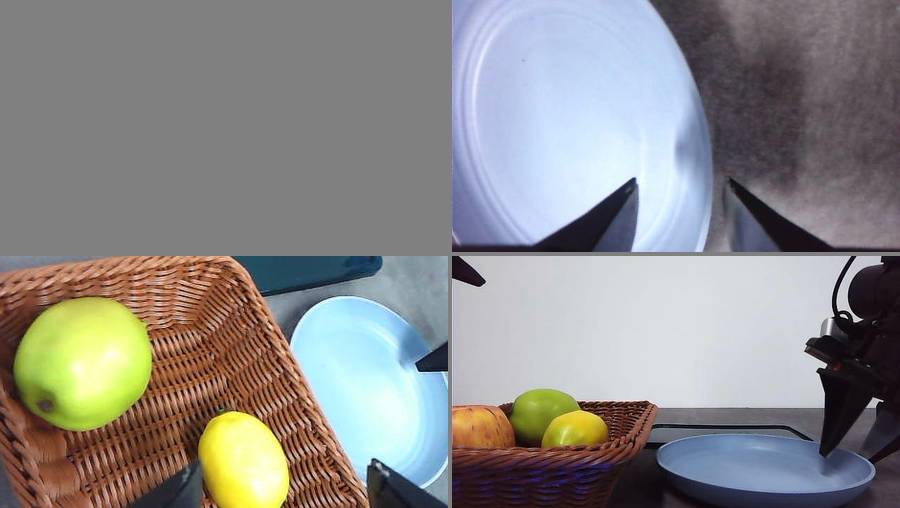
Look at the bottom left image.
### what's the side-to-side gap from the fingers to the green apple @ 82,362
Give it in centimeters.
11.2 centimeters to the left.

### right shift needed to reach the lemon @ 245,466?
Nope.

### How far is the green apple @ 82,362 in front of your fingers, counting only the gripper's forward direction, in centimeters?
11.5 centimeters.

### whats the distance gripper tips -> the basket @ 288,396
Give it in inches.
7.9 inches.

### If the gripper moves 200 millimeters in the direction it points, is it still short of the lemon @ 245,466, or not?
Nope.

